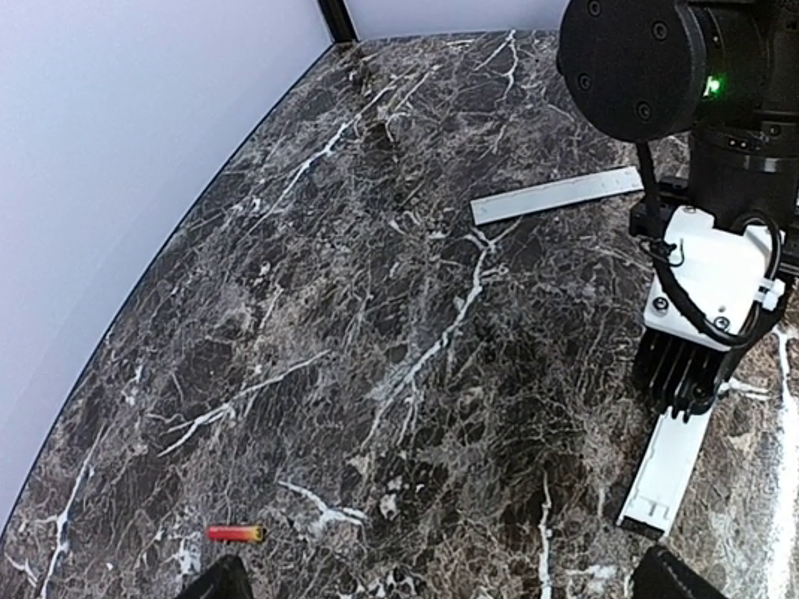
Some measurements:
Operator: Moving sideways, through which edge could the red-orange battery @ [238, 532] leave the frame after the shorter trip: left or right?
Robot: Left
Operator: If a printer prints this photo starting from its top edge, which of the pale-grey strip @ [557, 196] or the red-orange battery @ [238, 532] gets printed first?
Robot: The pale-grey strip
Operator: If this photo were rotated 180 degrees, which would then sit nearer the bottom edge, the red-orange battery @ [238, 532] or the pale-grey strip @ [557, 196]?
Robot: The pale-grey strip
Operator: If the pale-grey strip @ [557, 196] drifted to the left in the image, would it gain clearance from the red-orange battery @ [238, 532]?
Robot: No
Operator: As seen from the camera, a string stretched from the pale-grey strip @ [557, 196] to the gripper would run in which direction, left or right?
Robot: Left
